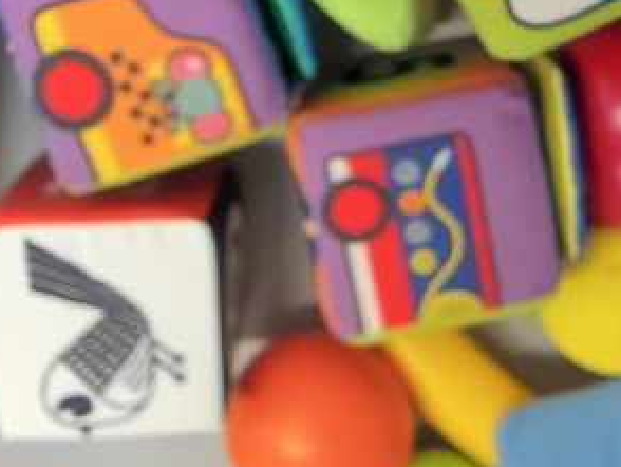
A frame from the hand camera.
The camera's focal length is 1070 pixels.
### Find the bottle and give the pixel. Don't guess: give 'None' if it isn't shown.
None

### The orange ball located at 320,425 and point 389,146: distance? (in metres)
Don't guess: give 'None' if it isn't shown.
0.108

